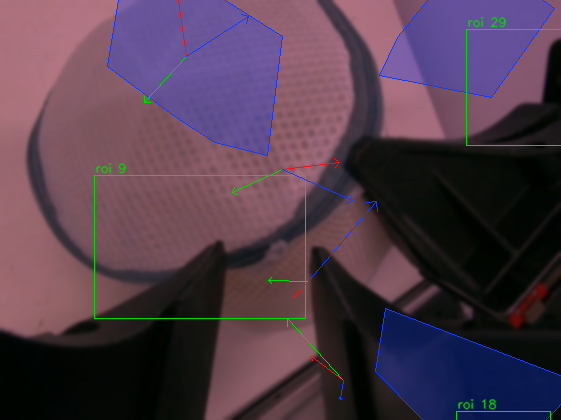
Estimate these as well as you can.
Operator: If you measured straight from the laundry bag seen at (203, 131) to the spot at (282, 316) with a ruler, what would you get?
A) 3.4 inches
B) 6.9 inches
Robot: A)
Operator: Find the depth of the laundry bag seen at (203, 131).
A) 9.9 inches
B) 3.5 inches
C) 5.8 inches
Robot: C)
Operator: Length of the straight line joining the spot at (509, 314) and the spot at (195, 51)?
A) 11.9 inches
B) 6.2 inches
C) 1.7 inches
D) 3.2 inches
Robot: B)
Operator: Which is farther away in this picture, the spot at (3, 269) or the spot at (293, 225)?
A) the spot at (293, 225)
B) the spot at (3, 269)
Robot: B)
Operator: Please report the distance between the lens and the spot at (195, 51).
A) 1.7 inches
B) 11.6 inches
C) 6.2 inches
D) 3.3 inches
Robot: C)
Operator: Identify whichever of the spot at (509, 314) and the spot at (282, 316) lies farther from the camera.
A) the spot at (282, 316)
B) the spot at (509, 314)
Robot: A)
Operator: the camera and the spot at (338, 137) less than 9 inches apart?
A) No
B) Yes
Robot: B)
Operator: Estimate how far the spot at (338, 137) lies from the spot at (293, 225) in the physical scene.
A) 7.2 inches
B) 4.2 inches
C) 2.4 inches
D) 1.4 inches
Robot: D)
